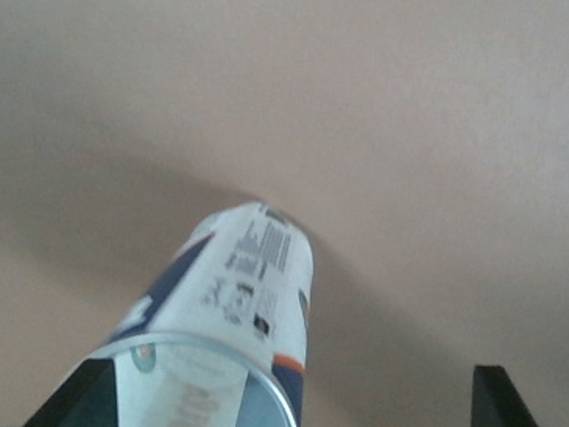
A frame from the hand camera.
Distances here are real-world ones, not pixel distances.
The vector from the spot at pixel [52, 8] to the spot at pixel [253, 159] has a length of 14.6 cm.
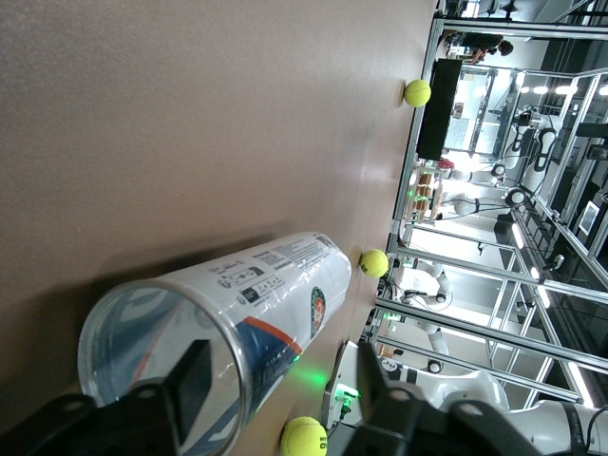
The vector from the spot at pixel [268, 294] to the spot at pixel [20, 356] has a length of 9.4 cm.
